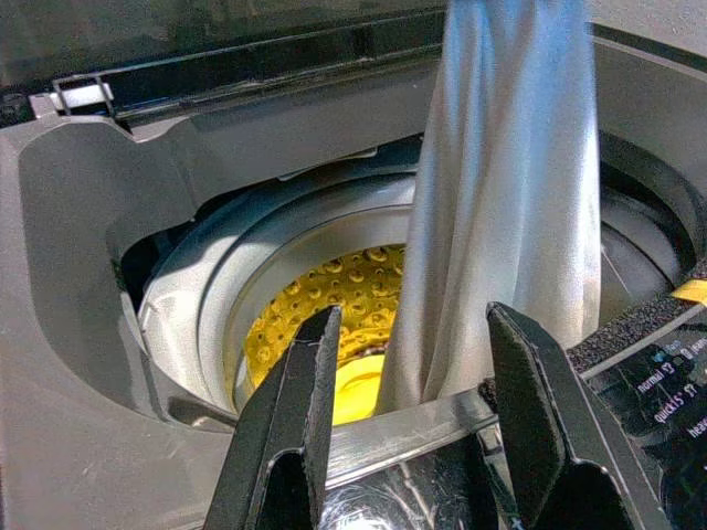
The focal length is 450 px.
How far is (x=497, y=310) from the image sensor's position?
0.106 m

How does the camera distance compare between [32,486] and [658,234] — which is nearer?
[32,486]

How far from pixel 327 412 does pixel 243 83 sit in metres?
0.291

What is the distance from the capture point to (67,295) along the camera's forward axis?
0.601 feet

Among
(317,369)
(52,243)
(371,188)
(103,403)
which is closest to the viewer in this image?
(317,369)

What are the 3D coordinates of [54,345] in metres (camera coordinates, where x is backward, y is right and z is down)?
(-0.140, -0.094, 0.025)

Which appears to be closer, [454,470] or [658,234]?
[454,470]

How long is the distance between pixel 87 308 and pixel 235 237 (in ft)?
0.731

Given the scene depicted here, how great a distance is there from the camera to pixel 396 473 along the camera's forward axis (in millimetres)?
103

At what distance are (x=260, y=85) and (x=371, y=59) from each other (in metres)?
0.096

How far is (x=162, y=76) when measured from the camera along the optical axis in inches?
11.48

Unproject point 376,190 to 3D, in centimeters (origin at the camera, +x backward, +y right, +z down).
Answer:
(-48.2, 2.0, -7.9)

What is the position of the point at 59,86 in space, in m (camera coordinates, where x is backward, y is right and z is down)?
(-0.264, -0.175, -0.104)

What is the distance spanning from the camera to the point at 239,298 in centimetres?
41.3

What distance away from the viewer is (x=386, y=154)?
18.17 inches

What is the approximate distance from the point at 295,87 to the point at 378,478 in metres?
0.296

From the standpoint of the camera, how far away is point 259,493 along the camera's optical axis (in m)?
0.063

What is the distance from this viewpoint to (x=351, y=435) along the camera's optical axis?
110 mm

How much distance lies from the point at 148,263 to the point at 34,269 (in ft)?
0.599

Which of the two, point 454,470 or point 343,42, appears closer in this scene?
point 454,470

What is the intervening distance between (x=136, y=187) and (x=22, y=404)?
200 mm

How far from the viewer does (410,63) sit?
0.372m

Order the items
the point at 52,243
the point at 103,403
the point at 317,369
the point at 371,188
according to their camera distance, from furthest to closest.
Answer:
the point at 371,188 > the point at 52,243 > the point at 103,403 > the point at 317,369
